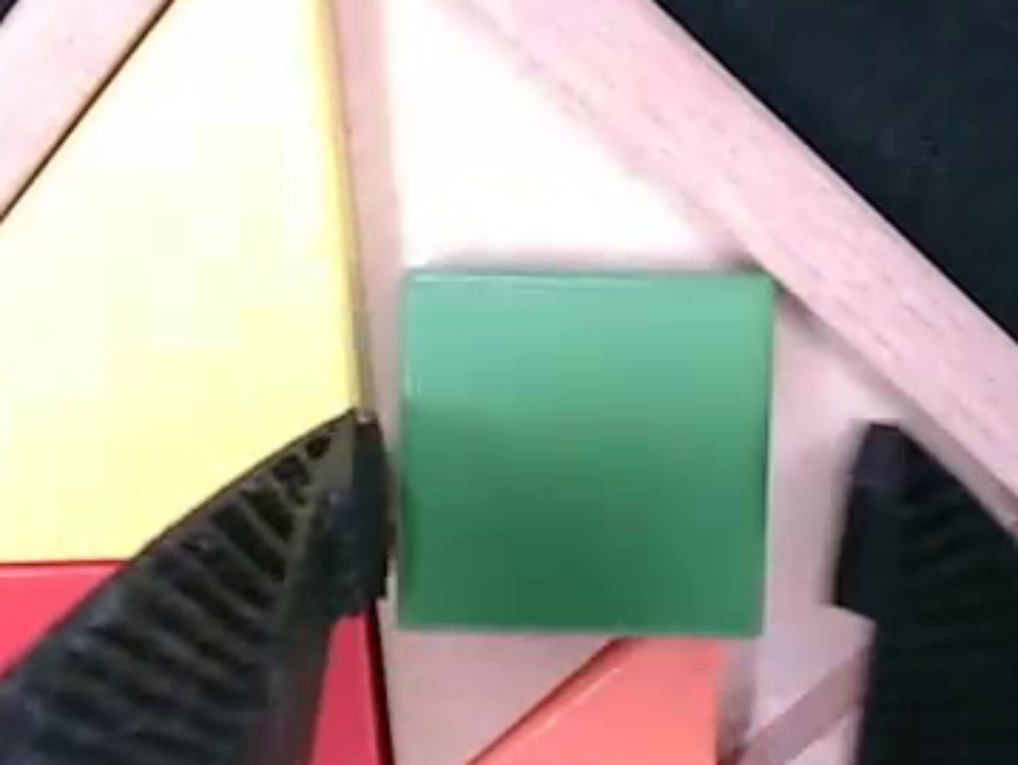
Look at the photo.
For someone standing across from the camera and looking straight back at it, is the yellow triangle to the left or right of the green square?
right
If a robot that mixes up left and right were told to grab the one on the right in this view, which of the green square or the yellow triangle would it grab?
the yellow triangle
